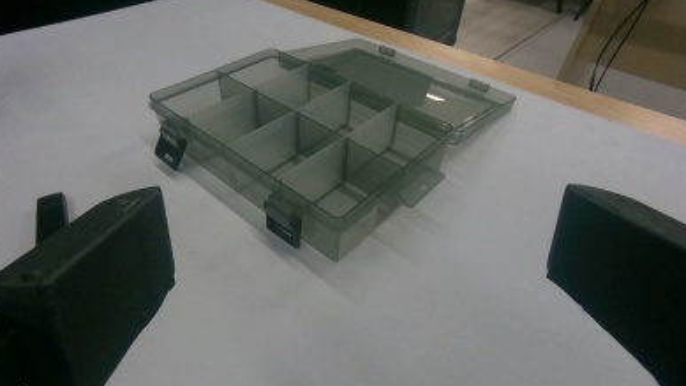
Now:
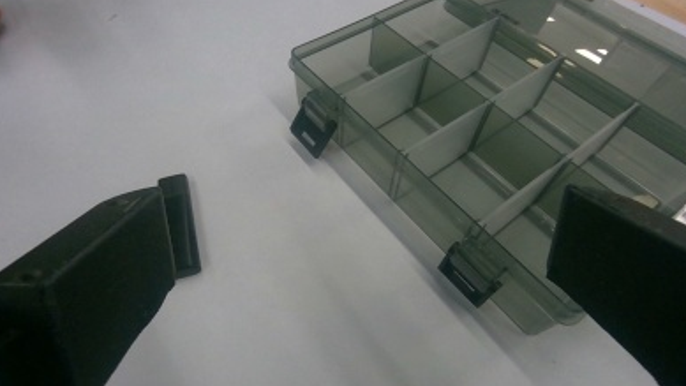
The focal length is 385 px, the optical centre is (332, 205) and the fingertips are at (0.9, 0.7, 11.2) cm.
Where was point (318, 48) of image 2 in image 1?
[173, 94]
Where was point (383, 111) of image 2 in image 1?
[229, 133]
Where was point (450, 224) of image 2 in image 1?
[263, 187]
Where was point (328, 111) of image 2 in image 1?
[178, 132]
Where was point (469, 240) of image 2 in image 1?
[275, 193]
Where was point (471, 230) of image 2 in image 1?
[275, 186]
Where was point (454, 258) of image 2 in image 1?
[268, 210]
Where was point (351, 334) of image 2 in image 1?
[199, 282]
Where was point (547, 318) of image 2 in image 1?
[335, 237]
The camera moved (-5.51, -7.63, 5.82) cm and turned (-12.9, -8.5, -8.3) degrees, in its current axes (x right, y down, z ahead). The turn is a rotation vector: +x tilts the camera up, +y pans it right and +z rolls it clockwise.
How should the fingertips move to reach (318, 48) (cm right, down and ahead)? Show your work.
Same point in image 1: (173, 94)
Lens distortion: small
With the camera's turn undone = (173, 94) rotated by (12.9, 8.5, 8.3) degrees = (249, -20)
Shift in x = 249 - 318 = -69 px
Pixels from centre = 249 - 332 = -83 px
Depth = (focal length × move right - pixels from centre × move ahead) / shift = (385 × (-5.51) - (-83) × 5.82) / (-69) = (-2121.35 - (-483.06)) / (-69) = -1638.29 / (-69) = 23.7 cm
Right of the camera = (x - centre x) × depth / focal length = (318 - 332) × 23.7 / 385 = -0.9 cm
Down from the camera = (y - centre y) × depth / focal length = (48 - 205) × 23.7 / 385 = -9.7 cm
Offset = (right, down, depth) - fingertips = (-0.9, -9.7, 23.7) - (0.9, 0.7, 11.2) = (-1.8, -10.4, 12.5) cm
Between the fingers? no
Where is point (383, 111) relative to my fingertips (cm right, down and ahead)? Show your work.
Same point in image 1: (229, 133)
Lens distortion: small
With the camera's turn undone = (229, 133) rotated by (12.9, 8.5, 8.3) degrees = (301, 30)
Shift in x = 301 - 383 = -82 px
Pixels from centre = 301 - 332 = -31 px
Depth = (focal length × move right - pixels from centre × move ahead) / shift = (385 × (-5.51) - (-31) × 5.82) / (-82) = (-2121.35 - (-180.42)) / (-82) = -1940.93 / (-82) = 23.7 cm
Right of the camera = (x - centre x) × depth / focal length = (383 - 332) × 23.7 / 385 = 3.1 cm
Down from the camera = (y - centre y) × depth / focal length = (111 - 205) × 23.7 / 385 = -5.8 cm
Offset = (right, down, depth) - fingertips = (3.1, -5.8, 23.7) - (0.9, 0.7, 11.2) = (2.2, -6.5, 12.5) cm
Between the fingers? no
